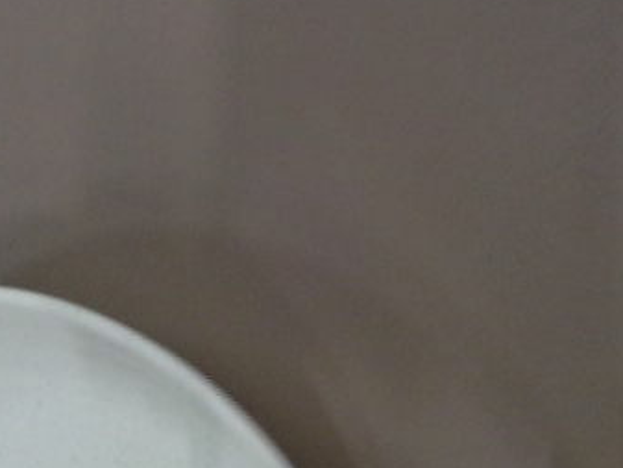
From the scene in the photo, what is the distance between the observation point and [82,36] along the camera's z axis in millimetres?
205

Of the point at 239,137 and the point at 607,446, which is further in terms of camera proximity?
the point at 239,137

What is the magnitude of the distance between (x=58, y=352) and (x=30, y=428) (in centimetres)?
2.5

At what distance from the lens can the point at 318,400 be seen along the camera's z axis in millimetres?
191

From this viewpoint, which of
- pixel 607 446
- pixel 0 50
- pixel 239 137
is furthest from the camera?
pixel 0 50

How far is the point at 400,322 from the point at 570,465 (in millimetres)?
44

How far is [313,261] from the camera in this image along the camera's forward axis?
7.41 inches

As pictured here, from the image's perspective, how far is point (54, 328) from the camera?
20.1 cm

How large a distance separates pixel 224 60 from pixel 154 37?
0.063 ft

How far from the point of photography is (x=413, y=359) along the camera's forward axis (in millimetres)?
182

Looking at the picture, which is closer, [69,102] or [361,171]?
[361,171]

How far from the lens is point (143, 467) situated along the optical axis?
0.669ft

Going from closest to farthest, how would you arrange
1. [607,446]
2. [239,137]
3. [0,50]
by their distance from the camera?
[607,446] < [239,137] < [0,50]

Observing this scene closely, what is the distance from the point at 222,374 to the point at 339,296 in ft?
0.115

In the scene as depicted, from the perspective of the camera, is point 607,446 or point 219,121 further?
point 219,121

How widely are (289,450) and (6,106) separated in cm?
11.1

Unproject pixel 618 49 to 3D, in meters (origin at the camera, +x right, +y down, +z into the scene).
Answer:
(0.058, -0.035, 0.161)

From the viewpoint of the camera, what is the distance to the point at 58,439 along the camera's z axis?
0.213 m

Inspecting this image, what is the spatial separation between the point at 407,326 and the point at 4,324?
3.82 inches

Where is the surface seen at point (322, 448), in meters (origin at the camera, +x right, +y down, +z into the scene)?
(0.002, 0.048, 0.192)

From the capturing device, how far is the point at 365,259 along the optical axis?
7.23 inches

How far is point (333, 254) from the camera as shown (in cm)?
18.6

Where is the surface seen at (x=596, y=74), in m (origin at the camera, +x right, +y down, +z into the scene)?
(0.054, -0.030, 0.163)
